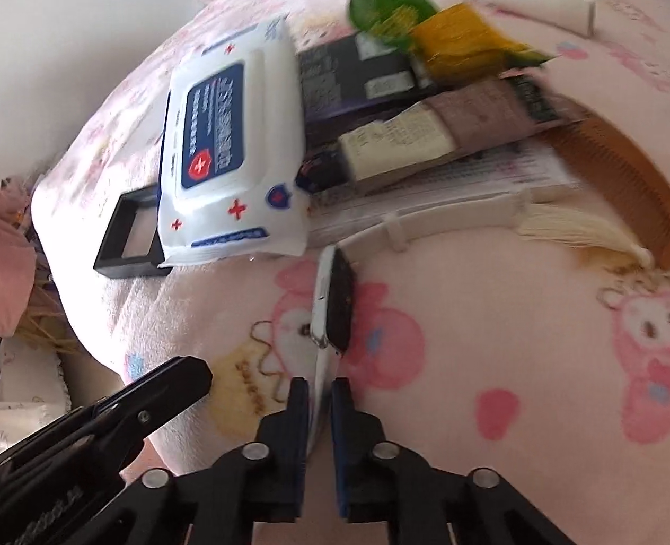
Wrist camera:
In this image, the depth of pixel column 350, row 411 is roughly 9 centimeters.
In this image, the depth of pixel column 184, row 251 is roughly 15 centimeters.
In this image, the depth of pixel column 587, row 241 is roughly 11 centimeters.
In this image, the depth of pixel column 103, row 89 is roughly 138 centimeters.
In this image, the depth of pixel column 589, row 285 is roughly 10 centimeters.
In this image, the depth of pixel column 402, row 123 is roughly 14 centimeters.
